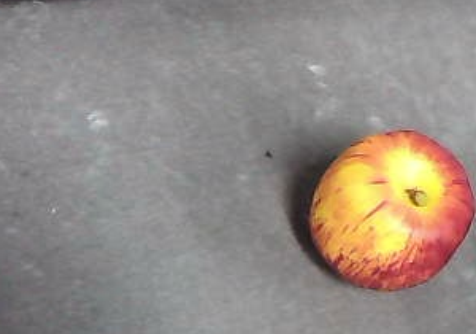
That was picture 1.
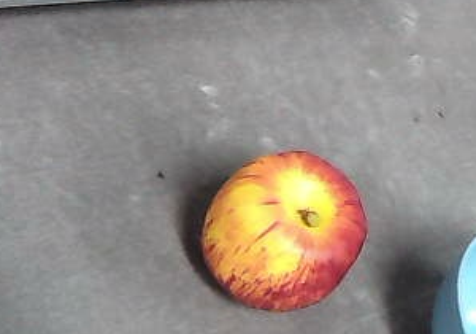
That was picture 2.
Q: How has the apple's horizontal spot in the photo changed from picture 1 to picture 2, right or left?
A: left
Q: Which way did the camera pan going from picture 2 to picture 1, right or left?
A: left
